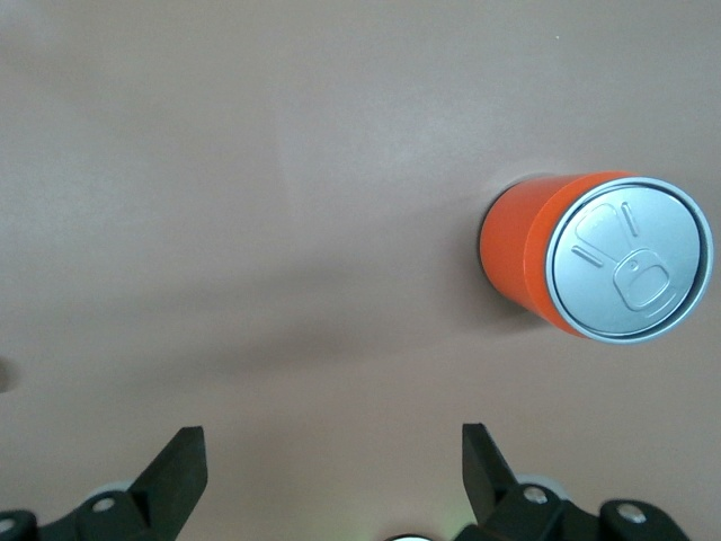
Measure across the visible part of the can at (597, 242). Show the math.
Physical size ≈ 16.4 cm
Opposite edges: (576, 335), (614, 171)
Size in pixels = √((614 − 576)² + (335 − 171)²) = 168 px
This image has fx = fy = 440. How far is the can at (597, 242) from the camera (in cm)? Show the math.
Distance = focal length × physical size ÷ size in pixels = 440 × 16.4 ÷ 168 = 43.0 cm
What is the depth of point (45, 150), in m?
0.590
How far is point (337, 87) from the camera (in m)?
0.581
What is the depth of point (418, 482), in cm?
68.7
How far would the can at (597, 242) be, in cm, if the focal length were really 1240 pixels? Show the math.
Distance = focal length × physical size ÷ size in pixels = 1240 × 16.4 ÷ 168 = 121.0 cm
